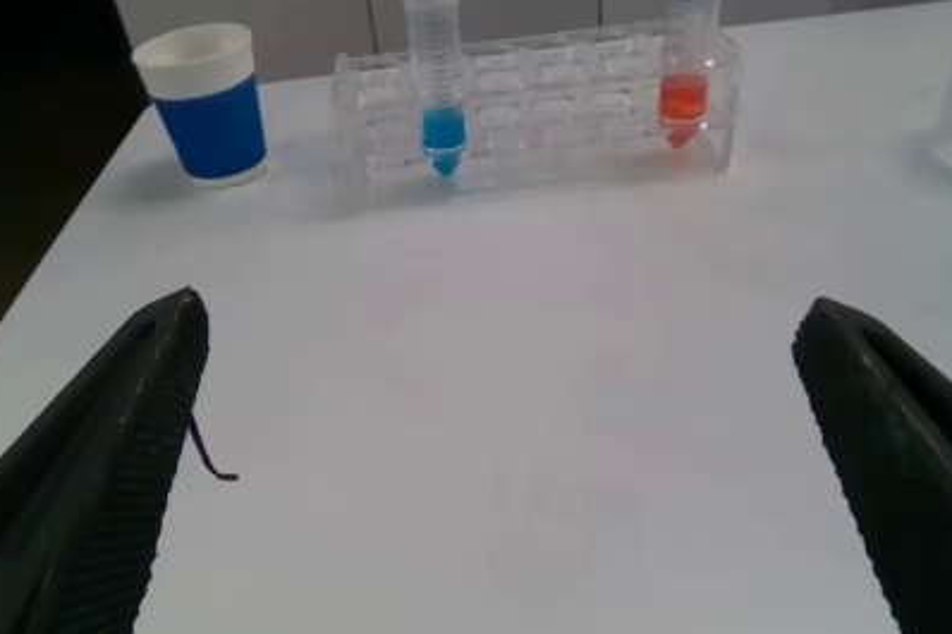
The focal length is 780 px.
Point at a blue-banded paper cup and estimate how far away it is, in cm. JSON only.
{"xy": [199, 108], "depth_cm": 49.5}
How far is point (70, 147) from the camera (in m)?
2.574
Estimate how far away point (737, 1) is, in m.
1.163
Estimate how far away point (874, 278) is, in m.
0.381
